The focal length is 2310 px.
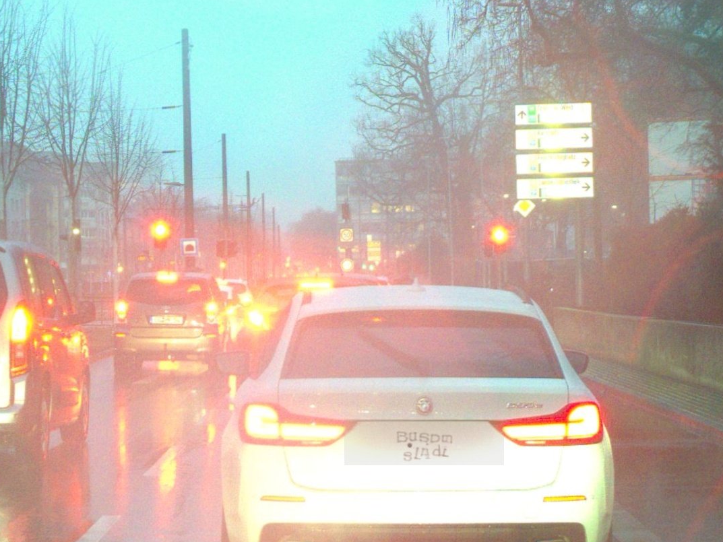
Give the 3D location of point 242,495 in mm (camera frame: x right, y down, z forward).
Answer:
(-512, 966, 9968)

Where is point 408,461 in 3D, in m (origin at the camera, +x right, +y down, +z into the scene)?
(0.20, 0.82, 9.94)

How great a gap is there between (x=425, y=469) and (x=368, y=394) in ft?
1.32

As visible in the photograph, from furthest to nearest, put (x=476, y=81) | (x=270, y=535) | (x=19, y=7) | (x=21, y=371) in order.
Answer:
(x=476, y=81) → (x=19, y=7) → (x=21, y=371) → (x=270, y=535)

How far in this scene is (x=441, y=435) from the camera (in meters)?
9.94

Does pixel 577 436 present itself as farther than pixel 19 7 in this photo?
No

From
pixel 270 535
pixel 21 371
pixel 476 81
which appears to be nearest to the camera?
pixel 270 535

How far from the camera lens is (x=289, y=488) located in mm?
9953

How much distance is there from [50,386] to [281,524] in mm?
7782

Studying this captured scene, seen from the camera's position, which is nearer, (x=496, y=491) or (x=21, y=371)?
(x=496, y=491)

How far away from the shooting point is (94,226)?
17518 millimetres

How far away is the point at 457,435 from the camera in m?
9.92

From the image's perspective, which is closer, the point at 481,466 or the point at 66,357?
the point at 481,466

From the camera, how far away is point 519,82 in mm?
52970

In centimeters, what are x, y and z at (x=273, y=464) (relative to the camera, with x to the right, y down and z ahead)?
(-38, 83, 997)

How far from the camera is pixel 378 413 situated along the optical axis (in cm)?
994

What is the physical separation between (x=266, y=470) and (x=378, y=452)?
1.62 ft

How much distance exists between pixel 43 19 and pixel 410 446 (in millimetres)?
32254

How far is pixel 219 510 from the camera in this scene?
9919 millimetres

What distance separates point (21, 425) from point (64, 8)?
83.1 ft

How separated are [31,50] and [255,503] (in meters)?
31.7

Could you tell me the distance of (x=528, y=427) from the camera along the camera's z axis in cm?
997

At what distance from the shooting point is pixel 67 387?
17.5m
